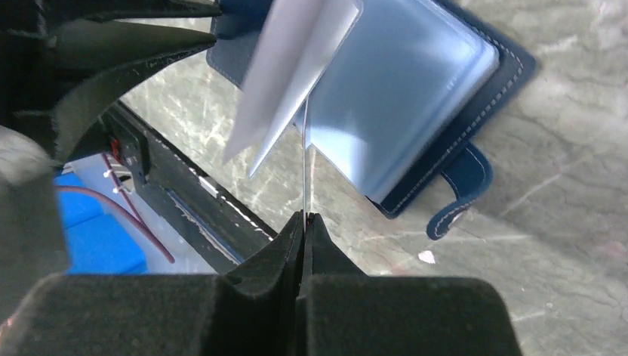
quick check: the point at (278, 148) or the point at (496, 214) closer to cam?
I'd say the point at (496, 214).
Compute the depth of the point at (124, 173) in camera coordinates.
Approximately 47.9 cm.
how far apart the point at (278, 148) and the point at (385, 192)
About 9.3 cm, straight-line.
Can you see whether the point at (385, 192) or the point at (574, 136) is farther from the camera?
Looks like the point at (385, 192).
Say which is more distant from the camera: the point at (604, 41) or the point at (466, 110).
The point at (466, 110) sits farther back.
